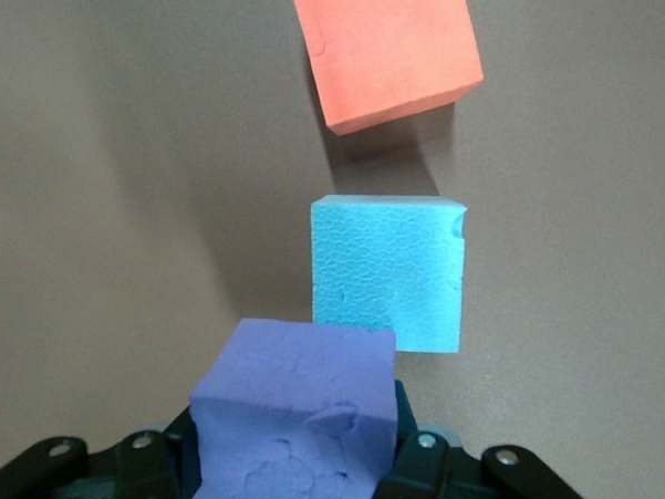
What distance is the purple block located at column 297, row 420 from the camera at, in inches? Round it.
5 inches
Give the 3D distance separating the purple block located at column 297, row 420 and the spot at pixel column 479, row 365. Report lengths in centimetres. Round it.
15 centimetres
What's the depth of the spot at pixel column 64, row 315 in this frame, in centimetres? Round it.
25 centimetres
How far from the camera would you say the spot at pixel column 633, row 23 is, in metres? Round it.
0.20 metres
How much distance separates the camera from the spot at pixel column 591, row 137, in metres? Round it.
0.21 metres
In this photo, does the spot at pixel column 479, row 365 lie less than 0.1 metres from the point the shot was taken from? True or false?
false
